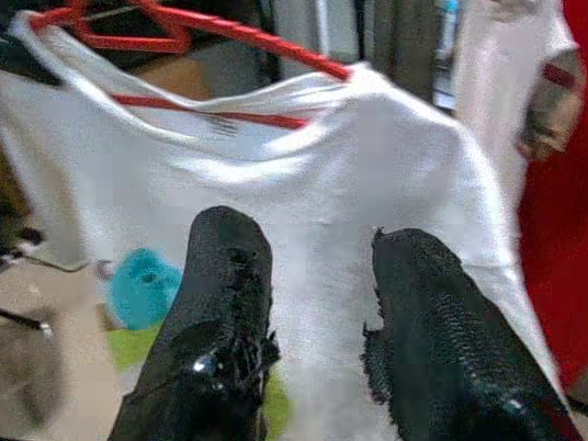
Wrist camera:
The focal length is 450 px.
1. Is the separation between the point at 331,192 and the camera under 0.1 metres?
no
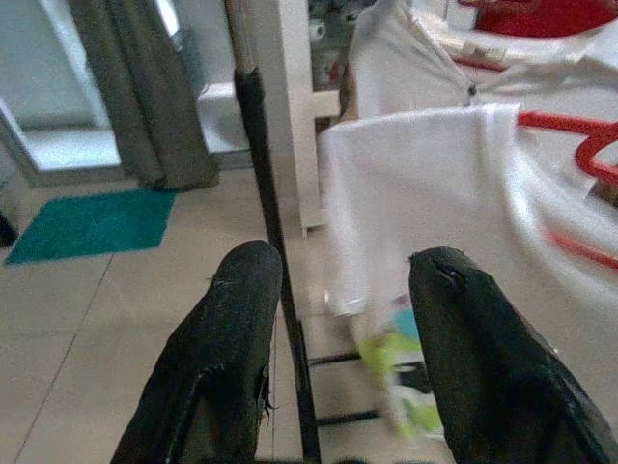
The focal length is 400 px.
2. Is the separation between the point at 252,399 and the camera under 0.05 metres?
no
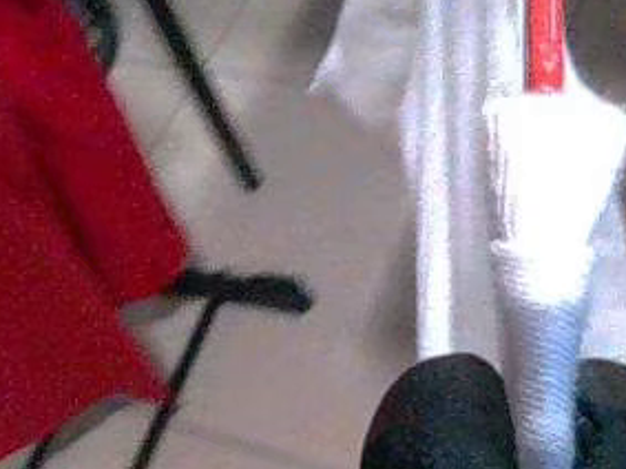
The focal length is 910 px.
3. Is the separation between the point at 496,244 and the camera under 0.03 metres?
no
